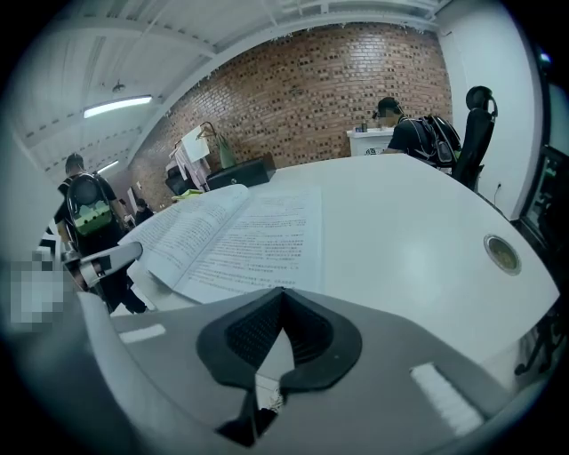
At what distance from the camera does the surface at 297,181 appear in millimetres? 365 mm
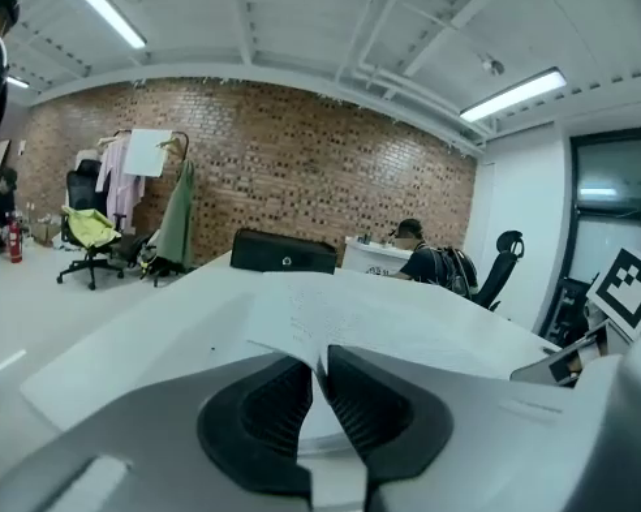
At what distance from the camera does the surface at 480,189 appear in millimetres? 2309 mm
